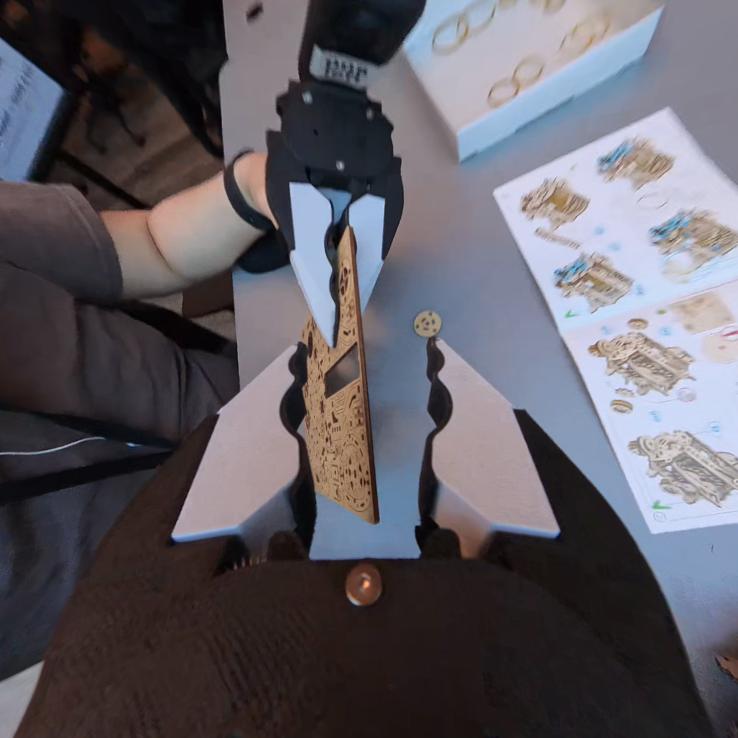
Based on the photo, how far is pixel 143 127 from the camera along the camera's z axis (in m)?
1.937

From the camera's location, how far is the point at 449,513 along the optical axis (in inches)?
2.70

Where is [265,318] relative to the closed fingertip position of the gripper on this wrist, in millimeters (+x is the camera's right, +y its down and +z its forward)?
(-123, -47, 217)

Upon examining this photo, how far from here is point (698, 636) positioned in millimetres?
195

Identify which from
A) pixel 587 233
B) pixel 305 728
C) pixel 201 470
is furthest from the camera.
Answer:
pixel 587 233

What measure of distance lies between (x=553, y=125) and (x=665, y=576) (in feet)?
1.230

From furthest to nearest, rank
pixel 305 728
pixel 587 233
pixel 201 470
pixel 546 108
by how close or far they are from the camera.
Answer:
pixel 546 108, pixel 587 233, pixel 201 470, pixel 305 728

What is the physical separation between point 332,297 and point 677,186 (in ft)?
0.933

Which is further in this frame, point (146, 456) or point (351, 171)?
point (146, 456)

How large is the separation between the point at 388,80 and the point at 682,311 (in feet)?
1.295

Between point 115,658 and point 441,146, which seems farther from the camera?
point 441,146

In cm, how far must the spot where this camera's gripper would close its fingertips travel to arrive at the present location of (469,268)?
18.8

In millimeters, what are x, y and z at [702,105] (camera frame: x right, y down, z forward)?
(267, -211, 248)

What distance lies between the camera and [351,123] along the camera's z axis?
0.196 m

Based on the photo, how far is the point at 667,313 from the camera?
22.8 cm

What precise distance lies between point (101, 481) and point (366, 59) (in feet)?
1.305

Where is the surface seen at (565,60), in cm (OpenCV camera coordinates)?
(18.8, -29.3, 29.5)

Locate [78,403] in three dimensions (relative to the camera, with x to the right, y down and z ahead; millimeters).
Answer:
(-276, 32, 294)

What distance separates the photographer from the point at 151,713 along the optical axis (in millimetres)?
38

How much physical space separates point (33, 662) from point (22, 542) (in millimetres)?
114

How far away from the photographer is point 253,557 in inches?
2.61

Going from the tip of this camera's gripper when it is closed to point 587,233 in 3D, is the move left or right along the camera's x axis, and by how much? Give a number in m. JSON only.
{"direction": "right", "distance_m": 0.184}

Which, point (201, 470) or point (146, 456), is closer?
point (201, 470)

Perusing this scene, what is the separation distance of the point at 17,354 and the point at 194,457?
324 mm

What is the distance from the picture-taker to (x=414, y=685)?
0.040 meters

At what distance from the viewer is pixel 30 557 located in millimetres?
247

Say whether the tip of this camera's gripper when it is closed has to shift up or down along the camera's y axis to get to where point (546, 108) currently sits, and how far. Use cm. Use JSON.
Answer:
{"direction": "up", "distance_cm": 22.9}
